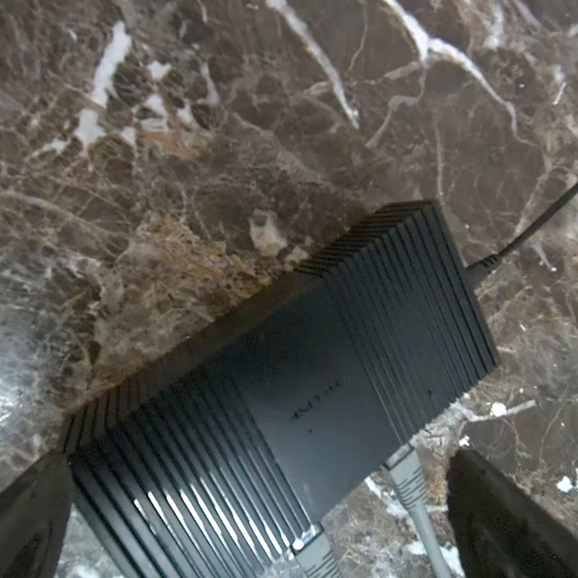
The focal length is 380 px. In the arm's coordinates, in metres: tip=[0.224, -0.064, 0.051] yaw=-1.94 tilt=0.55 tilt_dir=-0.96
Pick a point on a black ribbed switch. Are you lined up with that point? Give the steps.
Black ribbed switch: at (307, 378)
Spot straight below the gripper: (233, 444)
Gap right in the picture ≈ 0.024 m
Gap up in the picture ≈ 0.016 m
Picture right, in the arm's axes = (cos(yaw), sin(yaw)) = (cos(-1.94), sin(-1.94)) = (-0.361, -0.933)
Picture up, in the arm's axes = (-sin(yaw), cos(yaw)) = (0.933, -0.361)
Move = gap right × picture right + gap up × picture up = 0.024 × (-0.361, -0.933) + 0.016 × (0.933, -0.361) = (0.006, -0.028) m
Target = tip + move = (0.224, -0.064) + (0.006, -0.028) = (0.230, -0.092) m
Distance to move = √(0.006² + (-0.028)²) = 0.029 m
Lined up (within 0.02 m)? 0.029 ≥ 0.02, so no
